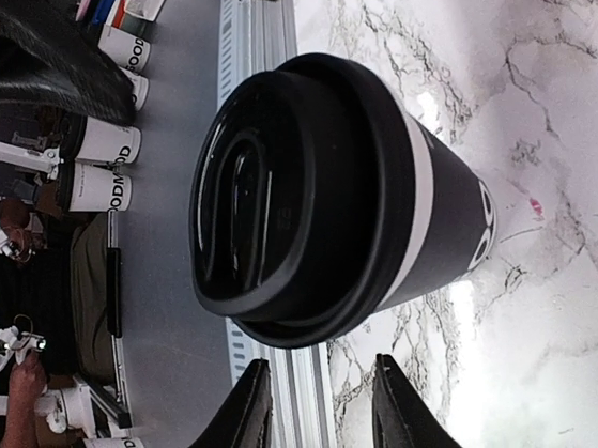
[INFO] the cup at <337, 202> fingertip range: 5.2 cm
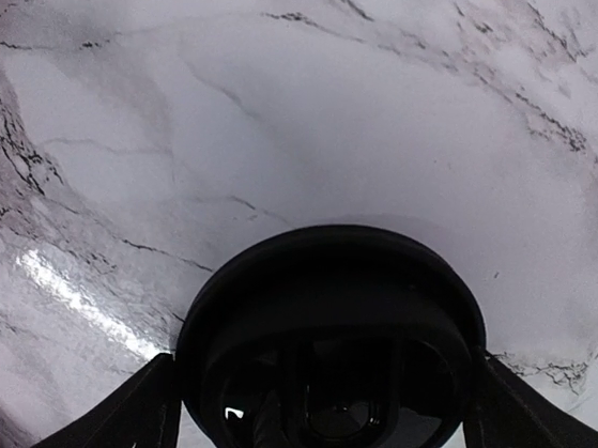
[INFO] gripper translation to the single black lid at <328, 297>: right 0.1 cm, up 2.9 cm, forward 0.1 cm
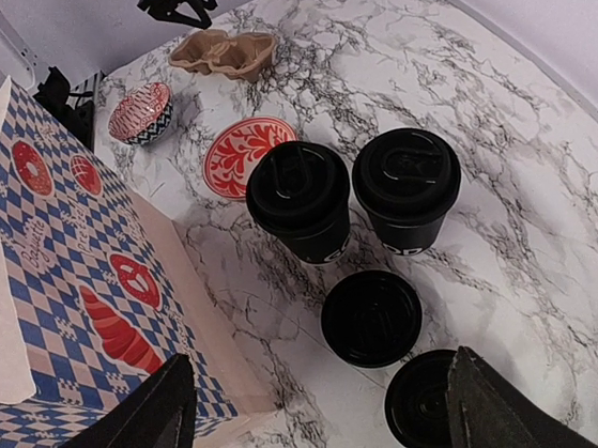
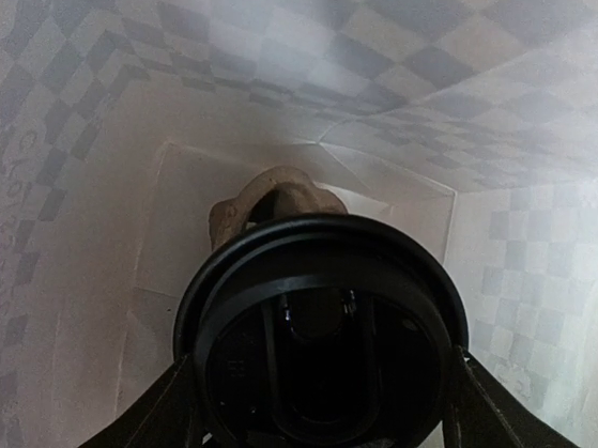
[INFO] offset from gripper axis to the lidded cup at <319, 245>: left 0.1 cm, up 3.6 cm
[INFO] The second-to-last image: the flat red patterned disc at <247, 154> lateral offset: left 8.8 cm
